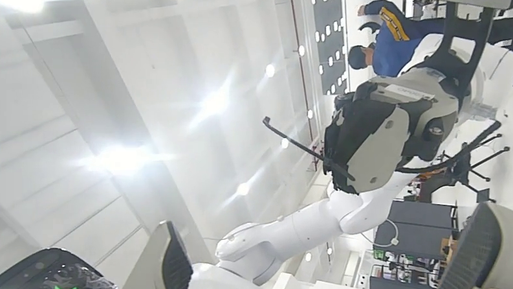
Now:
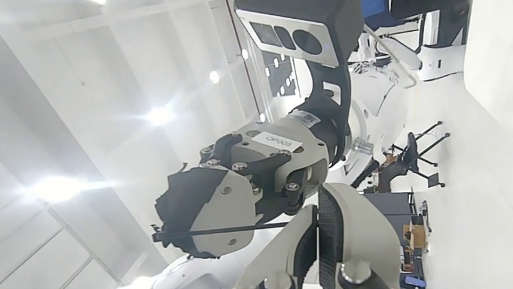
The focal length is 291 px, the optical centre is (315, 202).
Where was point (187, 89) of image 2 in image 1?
[244, 80]
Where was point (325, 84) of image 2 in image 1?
[455, 40]
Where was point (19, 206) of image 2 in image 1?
[88, 171]
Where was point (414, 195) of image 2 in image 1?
[458, 209]
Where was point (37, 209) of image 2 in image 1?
[102, 176]
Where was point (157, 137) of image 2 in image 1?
[210, 122]
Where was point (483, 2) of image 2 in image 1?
out of view
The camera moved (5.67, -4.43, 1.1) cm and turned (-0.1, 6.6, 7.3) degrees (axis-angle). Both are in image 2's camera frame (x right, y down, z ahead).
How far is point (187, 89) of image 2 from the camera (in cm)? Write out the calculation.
Same point in image 1: (244, 80)
Lens distortion: small
With the camera's turn undone = (244, 80) rotated by (0.1, -6.6, -7.3) degrees = (191, 87)
Shift in x = 191 - 187 = 4 px, too small to triangulate
Depth by eye ≈ 498.6 cm
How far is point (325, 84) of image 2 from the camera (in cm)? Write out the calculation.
Same point in image 1: (455, 40)
Lens distortion: small
With the camera's turn undone = (455, 40) rotated by (0.1, -6.6, -7.3) degrees = (396, 33)
Shift in x = 396 - 325 = 71 px
Pixels from centre = 396 - 315 = 81 px
Depth = (focal length × move right - pixels from centre × move ahead) / shift = (291 × 5.67 - 81 × 1.1) / 71 = (1649.97 - 89.1) / 71 = 1560.87 / 71 = 22.0 cm
